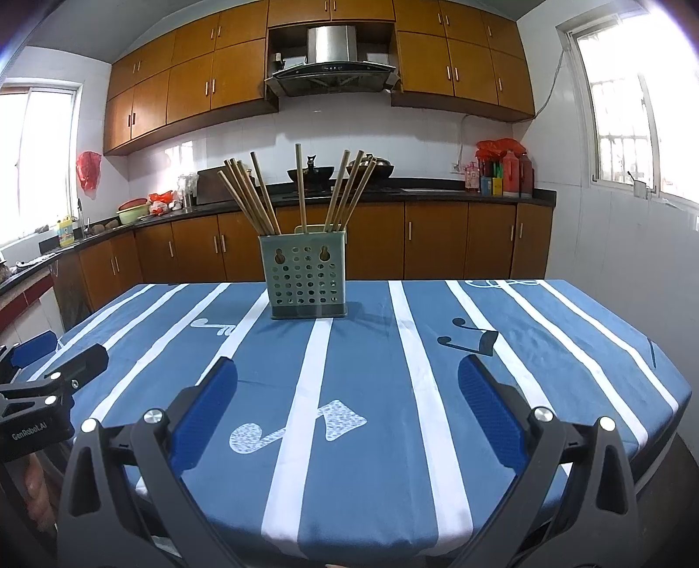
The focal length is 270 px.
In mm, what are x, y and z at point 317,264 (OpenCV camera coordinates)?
(-48, -31, 411)

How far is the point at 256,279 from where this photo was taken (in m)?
1.644

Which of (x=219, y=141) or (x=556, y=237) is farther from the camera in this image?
(x=219, y=141)

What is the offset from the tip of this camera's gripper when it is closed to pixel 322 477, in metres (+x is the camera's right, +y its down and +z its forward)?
(-0.023, 0.123, 0.052)

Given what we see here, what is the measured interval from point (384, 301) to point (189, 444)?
450mm

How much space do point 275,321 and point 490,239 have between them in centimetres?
160.0

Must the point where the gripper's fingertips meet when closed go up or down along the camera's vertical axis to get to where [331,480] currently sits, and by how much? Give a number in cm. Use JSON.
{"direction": "down", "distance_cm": 12.4}

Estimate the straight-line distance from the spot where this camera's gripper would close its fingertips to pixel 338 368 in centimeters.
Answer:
20.3

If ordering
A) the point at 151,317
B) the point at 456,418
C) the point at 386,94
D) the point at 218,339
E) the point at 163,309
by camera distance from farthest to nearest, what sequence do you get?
the point at 386,94
the point at 163,309
the point at 151,317
the point at 218,339
the point at 456,418

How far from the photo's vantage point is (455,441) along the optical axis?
205 millimetres

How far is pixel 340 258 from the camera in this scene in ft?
1.344

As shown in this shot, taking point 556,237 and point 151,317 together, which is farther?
point 556,237

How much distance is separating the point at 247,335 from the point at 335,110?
198.4 centimetres

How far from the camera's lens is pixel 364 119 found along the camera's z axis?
5.904 feet

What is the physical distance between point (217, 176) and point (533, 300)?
7.218 ft

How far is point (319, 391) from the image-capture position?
0.283 meters

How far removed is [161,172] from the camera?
6.108 ft

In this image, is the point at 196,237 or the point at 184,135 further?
the point at 184,135

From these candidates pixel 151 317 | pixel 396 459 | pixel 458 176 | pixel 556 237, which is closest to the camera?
pixel 396 459

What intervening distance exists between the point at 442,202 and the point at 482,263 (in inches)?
19.70

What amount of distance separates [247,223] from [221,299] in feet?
3.694

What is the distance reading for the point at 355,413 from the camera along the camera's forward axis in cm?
25.0

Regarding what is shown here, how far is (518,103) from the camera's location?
1.385 m

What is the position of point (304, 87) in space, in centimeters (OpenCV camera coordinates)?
(-31.7, -142.2, 153.2)

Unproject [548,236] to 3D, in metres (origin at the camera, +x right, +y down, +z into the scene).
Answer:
(1.479, -0.361, 1.564)

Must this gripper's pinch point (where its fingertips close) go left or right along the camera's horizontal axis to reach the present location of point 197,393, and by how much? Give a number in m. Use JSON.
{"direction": "left", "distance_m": 0.055}

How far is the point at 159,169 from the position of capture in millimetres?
1850
